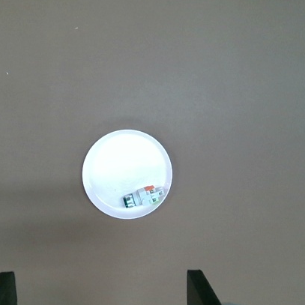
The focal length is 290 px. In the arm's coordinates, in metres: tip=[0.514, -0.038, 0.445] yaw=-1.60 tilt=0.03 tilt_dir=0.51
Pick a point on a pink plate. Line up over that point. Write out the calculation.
Pink plate: pixel (119, 165)
Spot straight below the gripper: (116, 179)
Gap right in the picture: about 0.006 m
Gap up in the picture: about 0.029 m
Picture right, in the arm's axes = (cos(yaw), sin(yaw)) = (cos(-1.60), sin(-1.60)) = (-0.029, -1.000)
Picture up, in the arm's axes = (-sin(yaw), cos(yaw)) = (1.000, -0.029)
Move = gap right * picture right + gap up * picture up = 0.006 * (-0.029, -1.000) + 0.029 * (1.000, -0.029) = (0.029, -0.007) m
New position = tip + move = (0.514, -0.038) + (0.029, -0.007) = (0.543, -0.045) m
Distance to move = sqrt(0.029^2 + (-0.007)^2) = 0.030 m
Lined up to begin with (within 0.02 m)? 0.030 >= 0.02, so no
